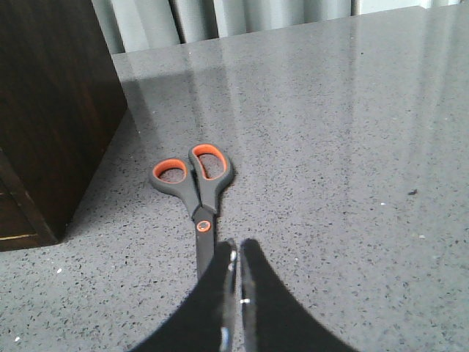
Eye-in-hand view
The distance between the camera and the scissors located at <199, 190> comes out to 319 millimetres.
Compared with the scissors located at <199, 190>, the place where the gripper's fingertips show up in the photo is lower.
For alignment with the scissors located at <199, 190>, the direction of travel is left.
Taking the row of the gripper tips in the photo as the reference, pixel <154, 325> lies below it.
